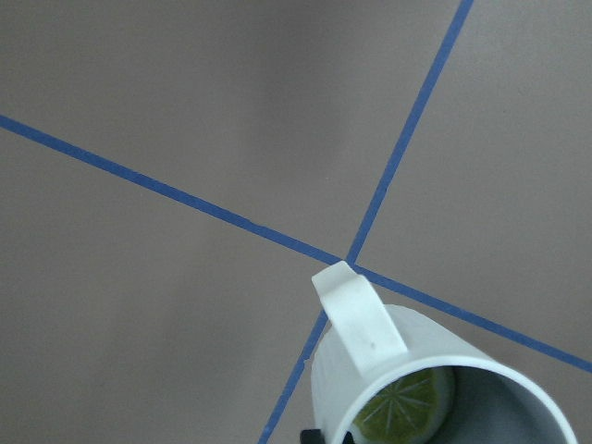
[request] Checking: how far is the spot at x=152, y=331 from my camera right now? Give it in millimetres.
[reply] 406 millimetres
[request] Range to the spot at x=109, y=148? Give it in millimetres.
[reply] 374 millimetres
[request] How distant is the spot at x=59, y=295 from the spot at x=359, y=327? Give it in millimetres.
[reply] 347 millimetres
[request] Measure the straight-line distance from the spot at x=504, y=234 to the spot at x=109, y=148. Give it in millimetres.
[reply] 369 millimetres
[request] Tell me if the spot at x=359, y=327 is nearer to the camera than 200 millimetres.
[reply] yes
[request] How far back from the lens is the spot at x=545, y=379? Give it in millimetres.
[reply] 436 millimetres
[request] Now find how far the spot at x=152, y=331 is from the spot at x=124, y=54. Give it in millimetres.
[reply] 249 millimetres
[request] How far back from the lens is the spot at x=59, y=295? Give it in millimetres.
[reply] 396 millimetres
